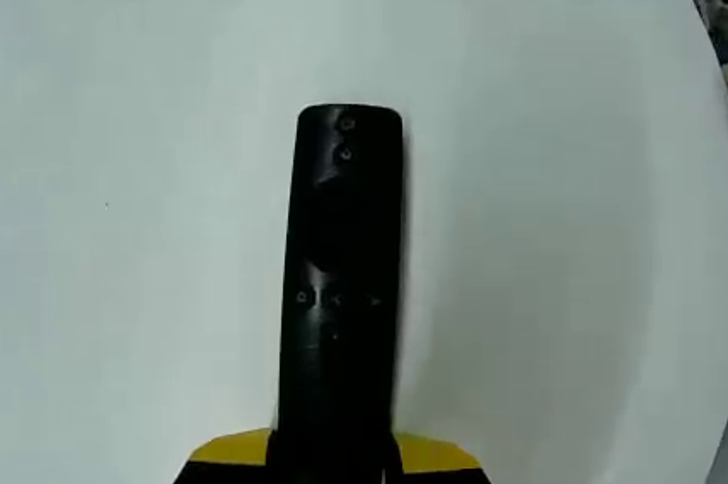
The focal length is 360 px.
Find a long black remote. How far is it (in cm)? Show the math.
Position in the image: (345, 224)
Opposite edges: (281, 310), (397, 318)
Apparent size = √((397 − 281)² + (318 − 310)²) = 116 px
True size ≈ 3.6 cm
Depth = focal length × true size / apparent size = 360 × 3.6 / 116 = 11.2 cm
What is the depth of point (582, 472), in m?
0.113
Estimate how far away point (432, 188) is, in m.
0.128
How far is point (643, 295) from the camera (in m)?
0.119
